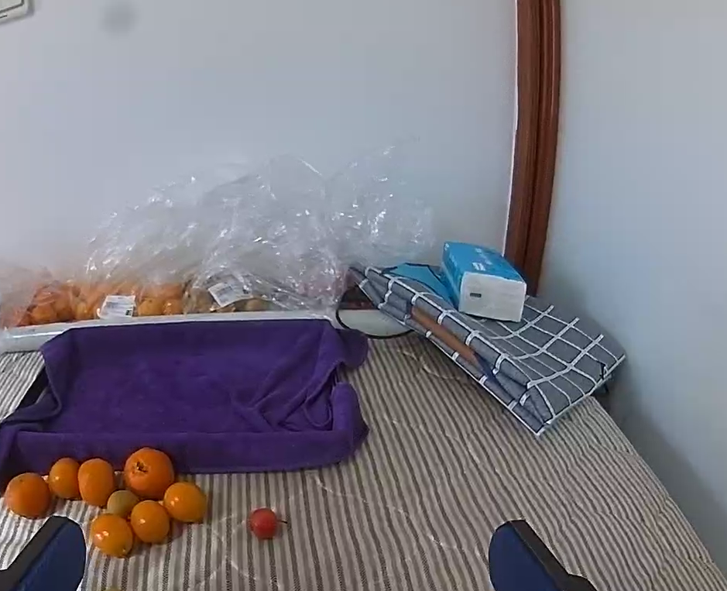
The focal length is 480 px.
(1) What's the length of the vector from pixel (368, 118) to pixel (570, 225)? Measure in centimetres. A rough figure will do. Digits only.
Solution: 35
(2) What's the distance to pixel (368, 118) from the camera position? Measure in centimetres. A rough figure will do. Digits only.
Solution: 69
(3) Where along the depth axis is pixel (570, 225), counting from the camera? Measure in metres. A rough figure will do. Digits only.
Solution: 0.70
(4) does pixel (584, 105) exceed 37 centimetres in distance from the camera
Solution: Yes
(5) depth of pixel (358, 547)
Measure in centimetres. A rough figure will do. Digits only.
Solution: 32
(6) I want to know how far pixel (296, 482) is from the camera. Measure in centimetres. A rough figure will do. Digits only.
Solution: 38
